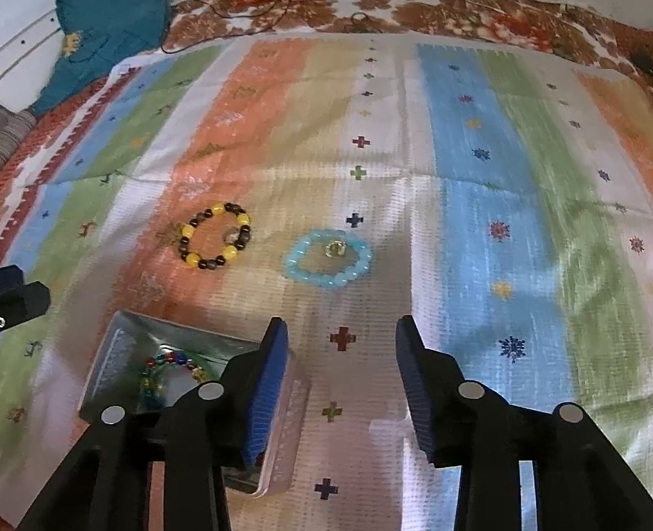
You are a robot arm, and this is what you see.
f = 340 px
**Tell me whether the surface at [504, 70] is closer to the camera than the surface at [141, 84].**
yes

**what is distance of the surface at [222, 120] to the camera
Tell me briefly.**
16.9 in.

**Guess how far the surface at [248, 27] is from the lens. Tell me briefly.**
Maybe 24.9 in.

